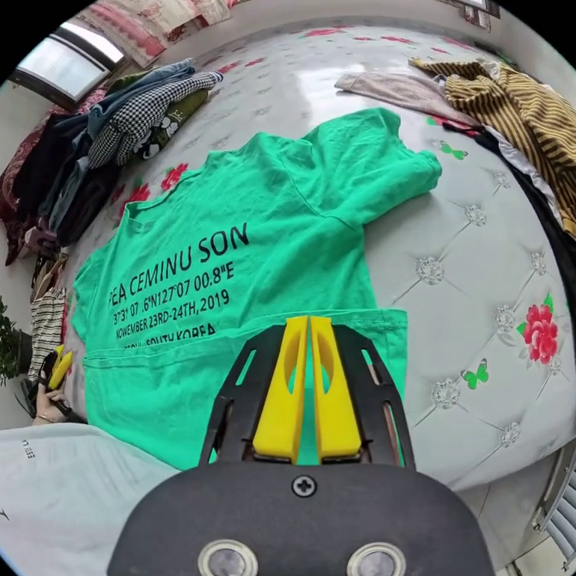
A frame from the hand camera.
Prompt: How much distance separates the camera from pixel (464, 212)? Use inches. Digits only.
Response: 8.3

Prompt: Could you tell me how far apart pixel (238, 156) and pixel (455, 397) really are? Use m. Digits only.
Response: 0.483

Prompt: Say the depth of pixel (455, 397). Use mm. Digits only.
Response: 159

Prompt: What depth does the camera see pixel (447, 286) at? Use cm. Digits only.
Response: 19.5

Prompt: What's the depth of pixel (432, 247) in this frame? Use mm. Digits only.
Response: 212

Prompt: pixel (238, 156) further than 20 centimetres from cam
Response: Yes.

